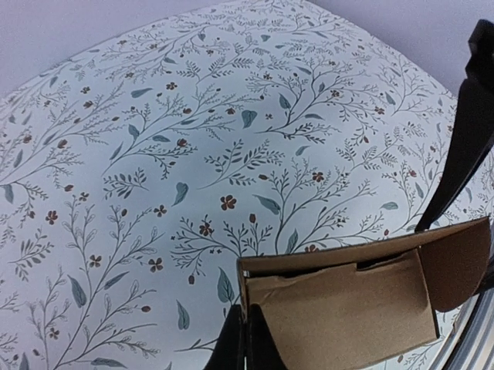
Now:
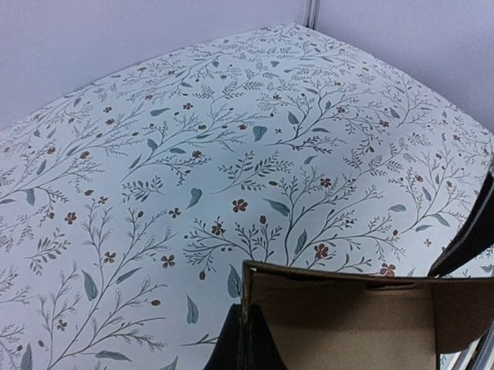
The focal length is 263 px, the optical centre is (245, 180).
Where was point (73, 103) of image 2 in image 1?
[49, 83]
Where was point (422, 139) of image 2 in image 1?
[417, 130]
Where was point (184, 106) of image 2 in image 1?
[168, 86]
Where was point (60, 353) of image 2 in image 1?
[56, 361]
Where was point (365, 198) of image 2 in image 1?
[358, 194]
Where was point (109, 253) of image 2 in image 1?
[95, 257]
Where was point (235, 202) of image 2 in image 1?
[223, 198]
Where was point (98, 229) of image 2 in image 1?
[81, 229]
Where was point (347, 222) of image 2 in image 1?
[339, 221]
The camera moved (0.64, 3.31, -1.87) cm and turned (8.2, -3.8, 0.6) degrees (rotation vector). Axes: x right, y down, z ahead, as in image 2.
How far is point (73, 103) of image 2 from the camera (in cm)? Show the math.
Same point in image 1: (49, 83)
Lens distortion: too large to triangulate
Depth ≈ 41.0 cm
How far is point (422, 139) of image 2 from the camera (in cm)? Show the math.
Same point in image 1: (417, 130)
Lens distortion: too large to triangulate
Depth ≈ 35.7 cm
